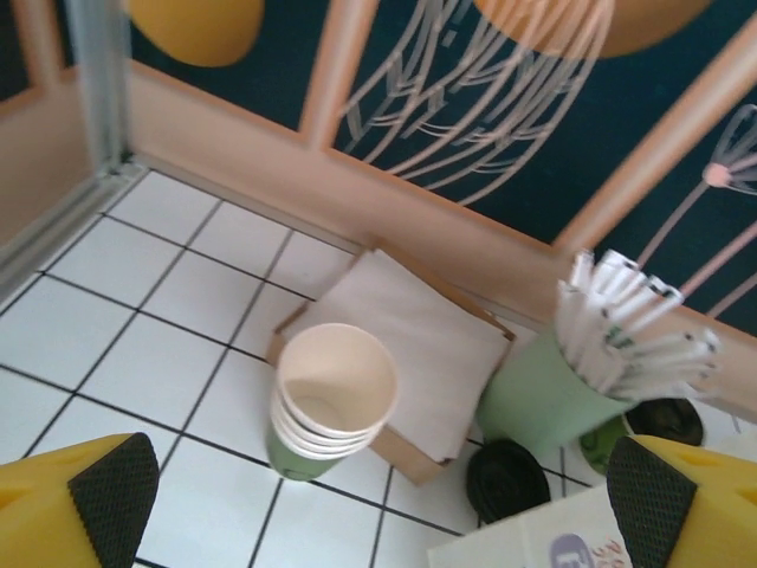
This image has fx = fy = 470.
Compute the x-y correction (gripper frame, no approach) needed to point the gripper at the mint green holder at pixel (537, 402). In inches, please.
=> right by 6.1in / down by 9.1in
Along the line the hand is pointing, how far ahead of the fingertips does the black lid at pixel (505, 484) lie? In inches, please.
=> 10.6in
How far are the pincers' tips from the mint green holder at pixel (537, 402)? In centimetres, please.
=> 40.1cm
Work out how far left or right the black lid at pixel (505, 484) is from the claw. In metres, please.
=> right by 0.130m
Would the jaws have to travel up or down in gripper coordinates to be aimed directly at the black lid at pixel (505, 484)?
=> down
